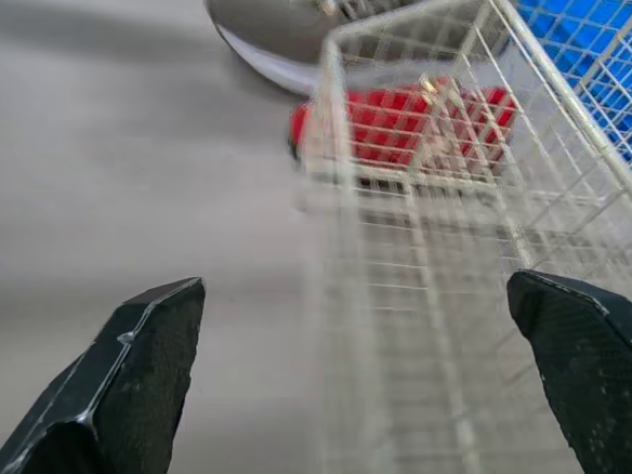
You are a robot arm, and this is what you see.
(1) What depth would a depth sensor at the camera report for pixel (236, 116)? No need to be exact. Use a full sentence.
Solution: Looking through the camera, pixel (236, 116) is about 13 inches away.
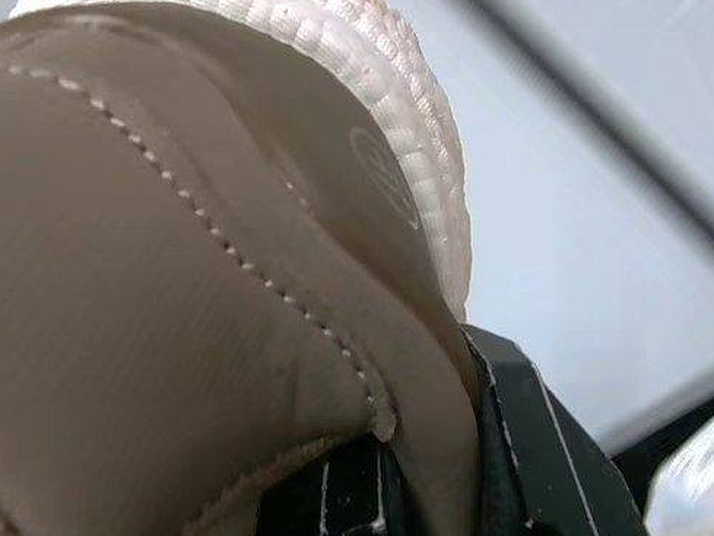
(2) What depth would a depth sensor at the camera report for pixel (465, 253)? No need to be exact. Use a full sentence.
Solution: Looking through the camera, pixel (465, 253) is about 4 inches away.
